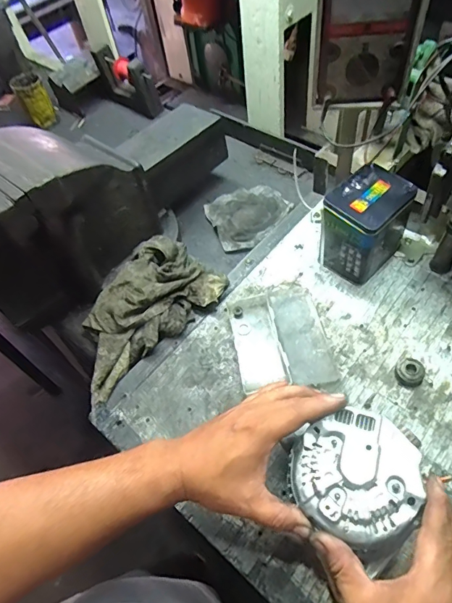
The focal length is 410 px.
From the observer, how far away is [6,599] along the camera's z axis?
34.1cm

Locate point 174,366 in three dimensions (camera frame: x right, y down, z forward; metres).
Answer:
(-0.078, 0.100, 0.638)

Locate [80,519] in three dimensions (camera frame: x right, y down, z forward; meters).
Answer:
(-0.122, 0.184, 0.357)

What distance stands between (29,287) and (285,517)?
0.516 metres

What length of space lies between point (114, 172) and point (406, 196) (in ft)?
1.461

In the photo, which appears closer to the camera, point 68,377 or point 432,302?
point 432,302

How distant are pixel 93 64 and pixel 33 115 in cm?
20.8

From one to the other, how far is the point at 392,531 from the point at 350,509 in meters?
0.038

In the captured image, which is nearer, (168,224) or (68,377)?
(168,224)

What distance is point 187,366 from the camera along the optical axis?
637 millimetres

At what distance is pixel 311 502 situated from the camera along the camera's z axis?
1.197ft

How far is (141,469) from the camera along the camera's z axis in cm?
38.4

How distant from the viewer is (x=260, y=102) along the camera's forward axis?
1008 millimetres

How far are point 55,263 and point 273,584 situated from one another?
1.754 feet

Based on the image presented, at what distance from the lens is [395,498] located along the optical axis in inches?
13.99

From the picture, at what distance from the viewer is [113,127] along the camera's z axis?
114.4 centimetres

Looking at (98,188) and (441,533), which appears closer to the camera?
(441,533)

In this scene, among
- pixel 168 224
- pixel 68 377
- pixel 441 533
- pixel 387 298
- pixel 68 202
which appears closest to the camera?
pixel 441 533

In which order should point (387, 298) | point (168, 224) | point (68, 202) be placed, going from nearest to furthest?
point (68, 202), point (387, 298), point (168, 224)

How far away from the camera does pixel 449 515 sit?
13.20 inches

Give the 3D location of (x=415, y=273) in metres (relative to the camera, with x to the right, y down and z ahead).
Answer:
(0.316, -0.046, 0.678)

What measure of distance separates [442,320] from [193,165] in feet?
1.762

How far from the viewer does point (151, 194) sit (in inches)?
29.27
